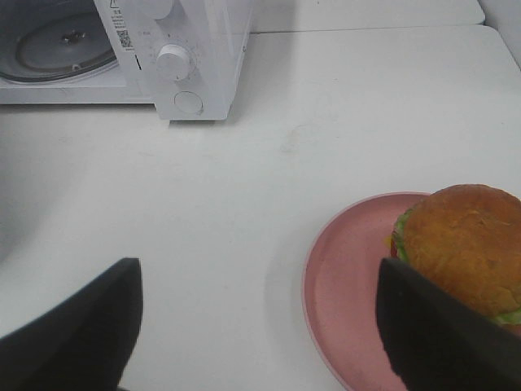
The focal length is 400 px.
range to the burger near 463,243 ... 0.252 m
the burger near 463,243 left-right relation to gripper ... Right
